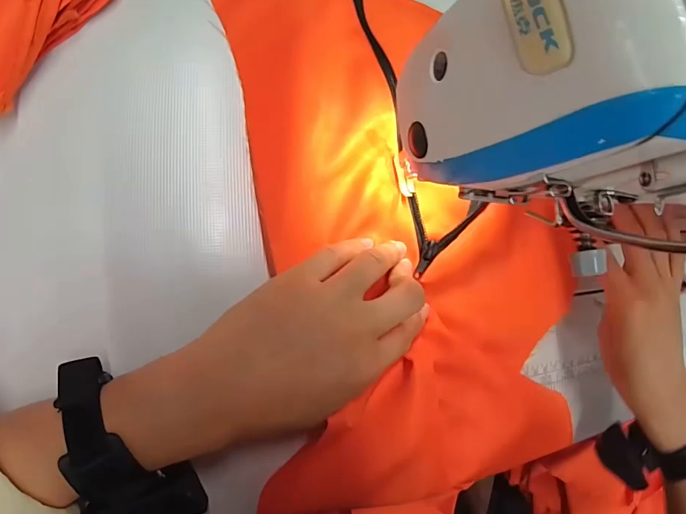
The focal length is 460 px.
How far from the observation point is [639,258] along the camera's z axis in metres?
0.250

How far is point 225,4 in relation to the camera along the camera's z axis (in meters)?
0.261

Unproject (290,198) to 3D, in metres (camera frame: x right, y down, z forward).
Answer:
(-0.028, -0.032, 0.245)

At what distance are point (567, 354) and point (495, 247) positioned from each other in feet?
0.390

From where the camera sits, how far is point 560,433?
1.021 feet

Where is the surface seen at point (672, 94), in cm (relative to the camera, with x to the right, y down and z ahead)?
(8.4, -4.1, 8.8)

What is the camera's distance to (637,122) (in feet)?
0.330

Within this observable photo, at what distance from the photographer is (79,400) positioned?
17.7 centimetres

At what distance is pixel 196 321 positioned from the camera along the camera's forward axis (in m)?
0.249

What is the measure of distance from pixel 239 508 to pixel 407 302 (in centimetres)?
16.2

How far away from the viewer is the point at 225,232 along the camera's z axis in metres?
0.258

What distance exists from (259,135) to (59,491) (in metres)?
0.218

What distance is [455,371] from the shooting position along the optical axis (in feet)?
0.890

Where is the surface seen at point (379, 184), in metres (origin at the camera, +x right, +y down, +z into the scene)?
(0.023, -0.045, 0.281)

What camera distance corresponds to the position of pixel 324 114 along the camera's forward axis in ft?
0.854

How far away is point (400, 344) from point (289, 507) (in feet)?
0.413
